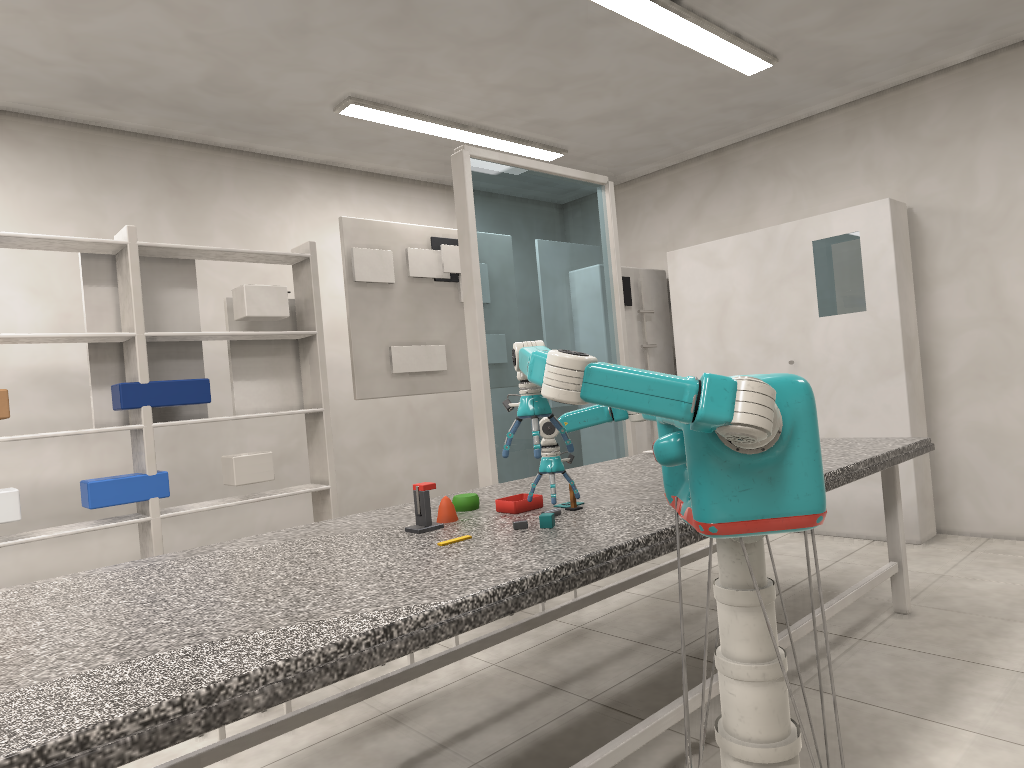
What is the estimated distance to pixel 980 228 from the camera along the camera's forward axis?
4.556m

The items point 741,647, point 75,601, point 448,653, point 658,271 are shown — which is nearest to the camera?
point 741,647

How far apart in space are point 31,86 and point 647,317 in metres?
4.589

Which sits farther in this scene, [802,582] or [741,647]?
[802,582]

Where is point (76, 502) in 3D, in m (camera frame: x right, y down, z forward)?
(-2.664, 0.725, 4.188)

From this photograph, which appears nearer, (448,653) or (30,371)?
(448,653)

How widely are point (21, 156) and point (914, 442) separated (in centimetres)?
522.5

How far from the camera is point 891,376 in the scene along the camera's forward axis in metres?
4.663

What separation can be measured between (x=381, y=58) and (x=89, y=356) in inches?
87.58

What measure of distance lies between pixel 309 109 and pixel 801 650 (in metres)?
4.181

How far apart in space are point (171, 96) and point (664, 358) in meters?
4.257

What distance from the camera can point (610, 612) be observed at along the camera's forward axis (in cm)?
380.8

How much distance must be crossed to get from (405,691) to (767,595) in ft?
6.897

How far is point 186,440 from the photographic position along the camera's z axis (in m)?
4.634

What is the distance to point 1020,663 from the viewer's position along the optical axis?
2.773 meters

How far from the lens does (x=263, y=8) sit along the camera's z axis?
10.726 ft

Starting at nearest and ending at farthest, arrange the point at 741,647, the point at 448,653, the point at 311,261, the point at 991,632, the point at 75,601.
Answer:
the point at 741,647
the point at 75,601
the point at 448,653
the point at 991,632
the point at 311,261

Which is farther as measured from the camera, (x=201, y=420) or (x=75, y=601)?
(x=201, y=420)

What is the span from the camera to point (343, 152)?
5.239 meters

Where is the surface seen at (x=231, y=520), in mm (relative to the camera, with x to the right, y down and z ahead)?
(-1966, 957, 4799)

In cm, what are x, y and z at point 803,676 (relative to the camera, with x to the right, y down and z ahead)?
(120.3, 120.7, 282.6)

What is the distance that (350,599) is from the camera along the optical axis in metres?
1.499

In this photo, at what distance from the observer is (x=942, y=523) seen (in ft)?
15.837
